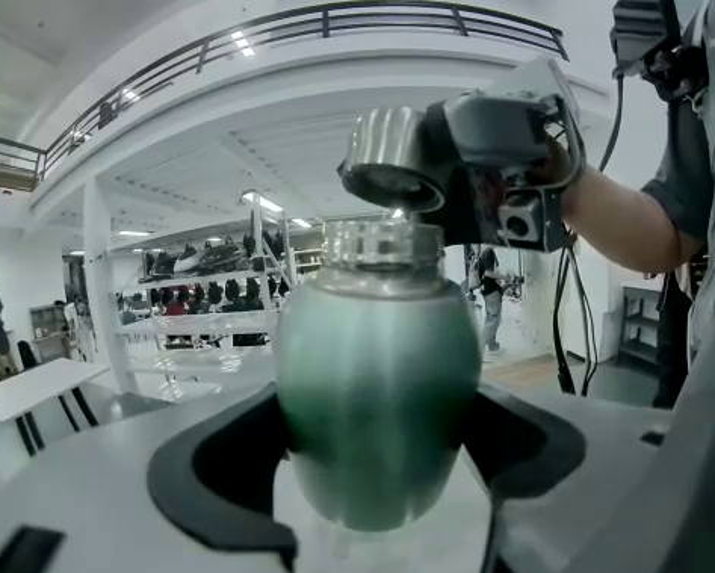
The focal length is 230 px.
Out of pixel <192, 115> and pixel <342, 150>, which is closer in?
1. pixel <342, 150> 2. pixel <192, 115>
-> 2.
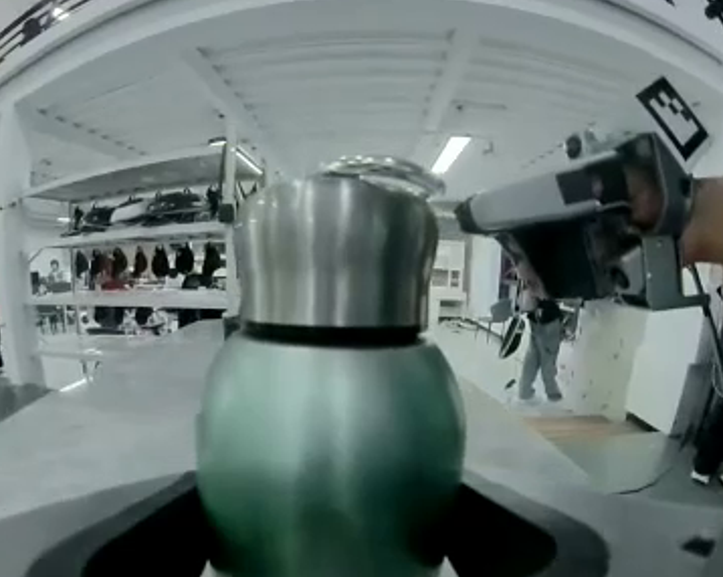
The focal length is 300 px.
Out of the steel lid at <336, 253> and pixel <85, 261>, which is closer in?
1. pixel <85, 261> 2. the steel lid at <336, 253>
-> 2.
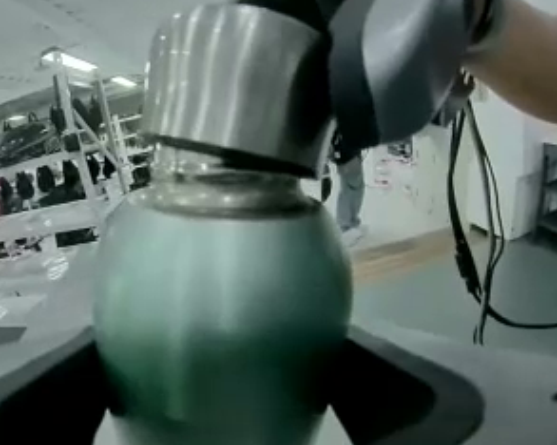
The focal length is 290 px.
Out of pixel <75, 8> and pixel <14, 86>, which is closer in?
1. pixel <75, 8> 2. pixel <14, 86>
-> 1.
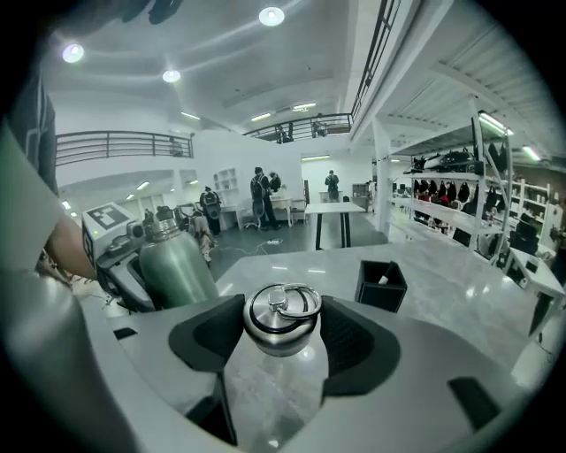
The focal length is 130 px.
Out of pixel <193, 125> and pixel <220, 121>, which is closer in?
1. pixel <193, 125> 2. pixel <220, 121>
-> 1.
